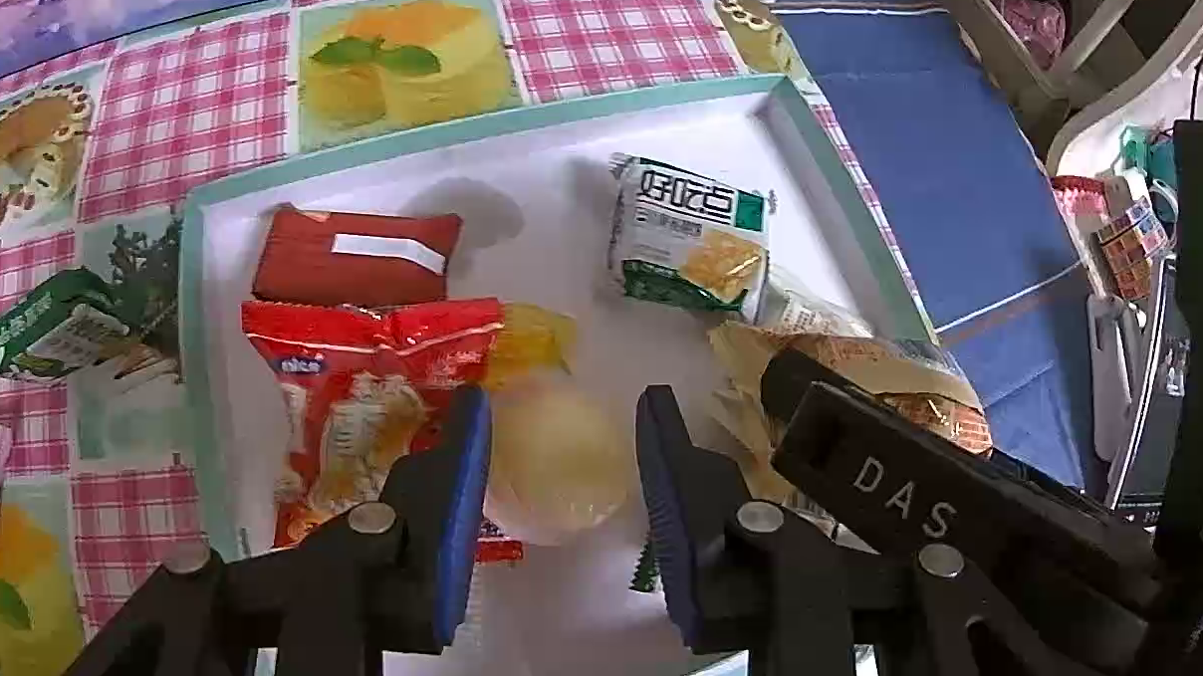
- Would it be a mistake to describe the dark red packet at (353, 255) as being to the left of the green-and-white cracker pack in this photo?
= no
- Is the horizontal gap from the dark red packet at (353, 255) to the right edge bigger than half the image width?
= yes
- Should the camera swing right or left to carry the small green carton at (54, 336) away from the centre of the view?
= right
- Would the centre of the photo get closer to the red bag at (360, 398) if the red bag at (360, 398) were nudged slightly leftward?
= no
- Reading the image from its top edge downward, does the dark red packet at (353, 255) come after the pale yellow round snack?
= no
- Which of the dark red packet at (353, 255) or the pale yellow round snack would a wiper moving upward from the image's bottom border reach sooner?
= the pale yellow round snack
